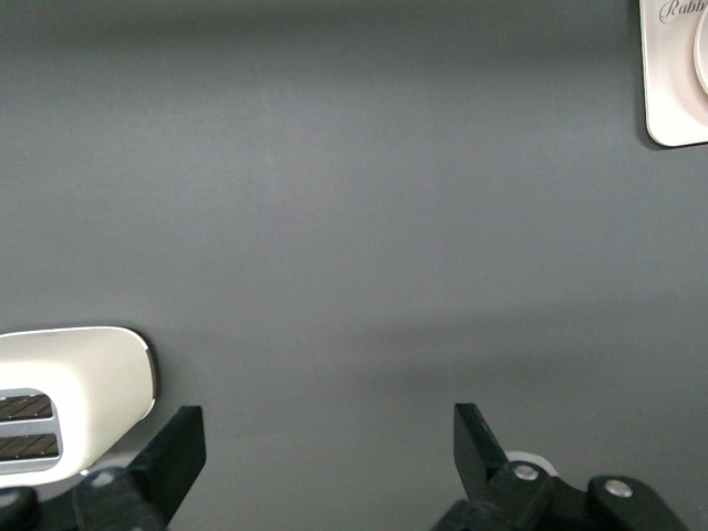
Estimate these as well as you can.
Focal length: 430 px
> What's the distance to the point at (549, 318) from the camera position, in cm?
about 59.1 cm
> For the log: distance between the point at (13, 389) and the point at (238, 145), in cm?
about 36.2 cm
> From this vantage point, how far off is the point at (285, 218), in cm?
about 56.8 cm
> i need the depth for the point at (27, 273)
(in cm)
about 56.7 cm
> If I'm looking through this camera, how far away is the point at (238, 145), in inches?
about 21.9 in
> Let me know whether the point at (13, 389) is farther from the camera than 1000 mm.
nope
